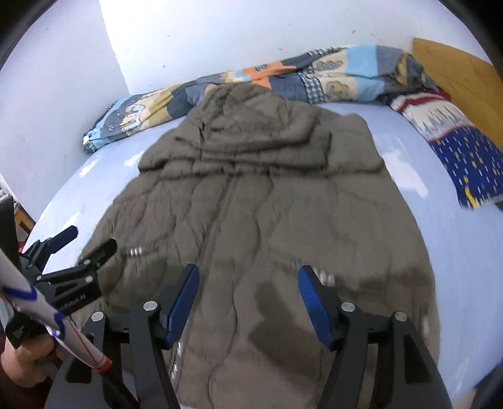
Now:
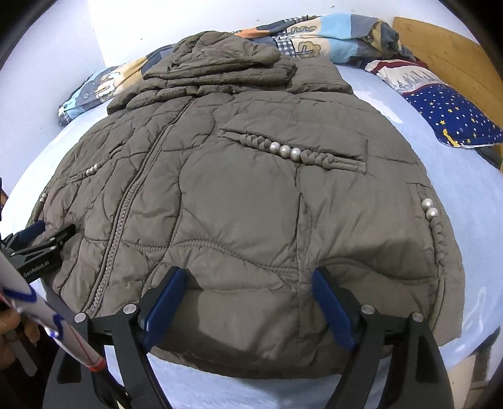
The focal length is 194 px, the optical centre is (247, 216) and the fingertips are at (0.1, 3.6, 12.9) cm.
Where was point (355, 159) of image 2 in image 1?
[380, 288]
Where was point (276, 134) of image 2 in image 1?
[316, 260]
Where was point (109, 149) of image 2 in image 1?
[152, 236]
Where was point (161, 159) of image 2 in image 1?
[215, 276]
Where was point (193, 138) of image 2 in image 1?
[242, 257]
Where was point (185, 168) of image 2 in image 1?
[239, 294]
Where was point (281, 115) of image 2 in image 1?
[320, 226]
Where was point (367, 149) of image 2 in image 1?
[390, 270]
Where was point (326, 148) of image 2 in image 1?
[358, 276]
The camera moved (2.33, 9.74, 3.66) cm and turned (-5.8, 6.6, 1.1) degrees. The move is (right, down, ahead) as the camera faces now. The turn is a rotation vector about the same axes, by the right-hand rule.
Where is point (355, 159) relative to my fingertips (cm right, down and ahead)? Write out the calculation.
Match in image 1: (380, 288)
Lens distortion: too large to triangulate
Estimated depth ≈ 13.4 cm
Right of the camera ≈ 8.7 cm
Down from the camera ≈ -4.6 cm
Offset = (right, down, depth) - fingertips = (8.7, -4.6, 13.4) - (0.1, 3.6, 12.9) = (8.6, -8.2, 0.5) cm
Between the fingers? no
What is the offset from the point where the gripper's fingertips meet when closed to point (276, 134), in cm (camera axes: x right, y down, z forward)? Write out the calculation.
Match in image 1: (316, 260)
Lens distortion: too large to triangulate
Estimated depth ≈ 15.9 cm
Right of the camera ≈ 2.6 cm
Down from the camera ≈ -7.3 cm
Offset = (right, down, depth) - fingertips = (2.6, -7.3, 15.9) - (0.1, 3.6, 12.9) = (2.5, -10.9, 3.0) cm
Between the fingers? no
